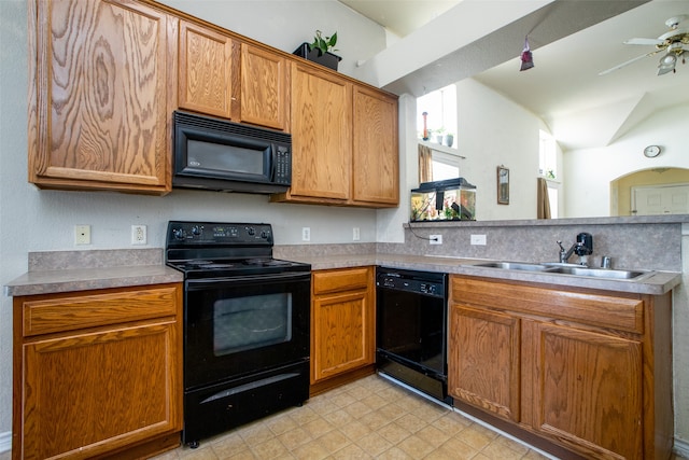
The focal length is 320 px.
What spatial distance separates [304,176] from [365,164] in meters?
0.62

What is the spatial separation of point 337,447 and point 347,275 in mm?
1009

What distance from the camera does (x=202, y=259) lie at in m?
2.07

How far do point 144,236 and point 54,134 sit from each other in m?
0.69

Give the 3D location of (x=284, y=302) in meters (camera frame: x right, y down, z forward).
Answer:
(-0.36, 0.44, 1.94)

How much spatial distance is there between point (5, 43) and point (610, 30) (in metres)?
5.20

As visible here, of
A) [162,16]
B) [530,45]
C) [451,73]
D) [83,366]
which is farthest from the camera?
[451,73]

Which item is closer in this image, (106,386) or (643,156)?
(106,386)

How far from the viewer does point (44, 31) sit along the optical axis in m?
1.47

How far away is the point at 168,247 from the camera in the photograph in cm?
196

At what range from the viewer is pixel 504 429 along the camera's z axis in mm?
1771

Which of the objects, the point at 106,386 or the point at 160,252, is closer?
the point at 106,386

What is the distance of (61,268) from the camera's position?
1717mm

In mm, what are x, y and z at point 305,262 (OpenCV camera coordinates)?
(-268, 220, 2182)

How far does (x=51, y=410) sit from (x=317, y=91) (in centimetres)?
230

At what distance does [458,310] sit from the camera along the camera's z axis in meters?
1.91

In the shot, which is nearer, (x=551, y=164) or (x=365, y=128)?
(x=365, y=128)

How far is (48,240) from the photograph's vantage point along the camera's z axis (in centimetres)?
171

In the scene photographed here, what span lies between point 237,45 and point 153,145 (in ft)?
2.74

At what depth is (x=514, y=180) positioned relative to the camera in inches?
215

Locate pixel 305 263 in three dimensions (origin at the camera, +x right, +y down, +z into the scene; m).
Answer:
(-0.25, 0.22, 2.07)

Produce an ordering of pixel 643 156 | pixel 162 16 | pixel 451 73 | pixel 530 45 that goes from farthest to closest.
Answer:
pixel 643 156, pixel 451 73, pixel 530 45, pixel 162 16

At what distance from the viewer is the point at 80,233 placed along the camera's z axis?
1.78 metres
